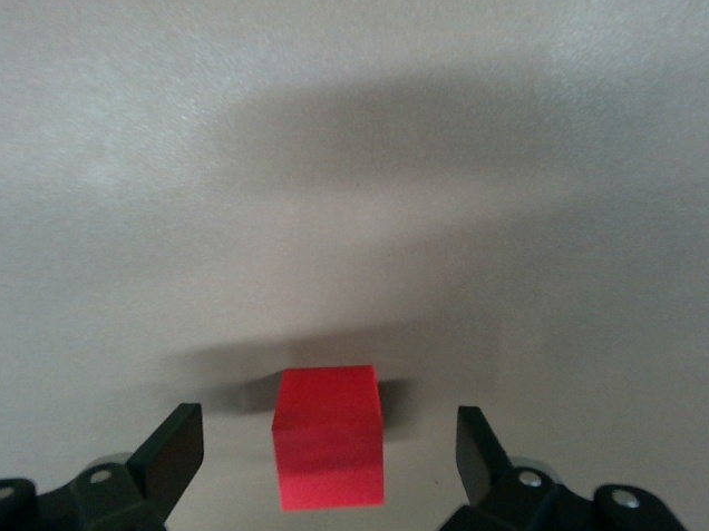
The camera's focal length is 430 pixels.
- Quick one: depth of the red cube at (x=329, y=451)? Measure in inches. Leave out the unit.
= 5.1
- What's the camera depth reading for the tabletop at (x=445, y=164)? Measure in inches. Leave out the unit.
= 5.2
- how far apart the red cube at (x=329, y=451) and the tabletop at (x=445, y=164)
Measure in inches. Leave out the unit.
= 3.7
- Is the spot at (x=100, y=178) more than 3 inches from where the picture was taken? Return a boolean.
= true
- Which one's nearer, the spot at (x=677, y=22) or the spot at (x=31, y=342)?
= spot at (x=677, y=22)
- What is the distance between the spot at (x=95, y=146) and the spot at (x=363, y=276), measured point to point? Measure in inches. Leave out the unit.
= 3.6
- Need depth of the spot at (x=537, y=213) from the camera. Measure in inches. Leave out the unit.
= 5.4
